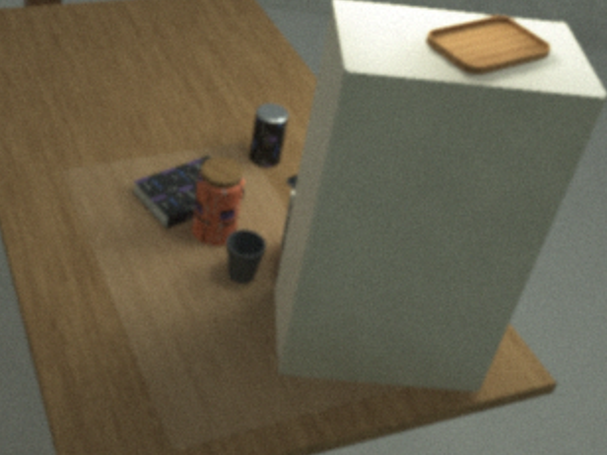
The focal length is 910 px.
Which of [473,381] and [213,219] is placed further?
[213,219]

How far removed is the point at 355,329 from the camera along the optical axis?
1.413 m

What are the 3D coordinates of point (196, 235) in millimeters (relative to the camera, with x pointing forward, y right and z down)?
(1670, -198, 15)

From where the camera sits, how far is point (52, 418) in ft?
4.387

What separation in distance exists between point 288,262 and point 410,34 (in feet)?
1.444

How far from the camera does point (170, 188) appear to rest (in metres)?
1.734

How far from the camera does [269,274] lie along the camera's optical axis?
5.387ft

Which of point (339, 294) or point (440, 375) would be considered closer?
point (339, 294)

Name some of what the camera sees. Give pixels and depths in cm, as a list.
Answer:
- cup (245, 255): 163.4 cm
- tray (487, 44): 120.8 cm
- jar (217, 199): 159.5 cm
- can (269, 134): 181.8 cm

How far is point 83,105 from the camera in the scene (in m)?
1.944

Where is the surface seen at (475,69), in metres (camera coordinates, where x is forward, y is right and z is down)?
(1.143, 0.213, -0.196)

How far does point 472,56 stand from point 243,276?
0.612 metres

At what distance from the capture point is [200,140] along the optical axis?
191.4cm

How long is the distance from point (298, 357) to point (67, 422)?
36.6 centimetres

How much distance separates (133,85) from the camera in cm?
203.2

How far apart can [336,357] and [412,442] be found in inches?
48.48

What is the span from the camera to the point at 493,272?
1345mm
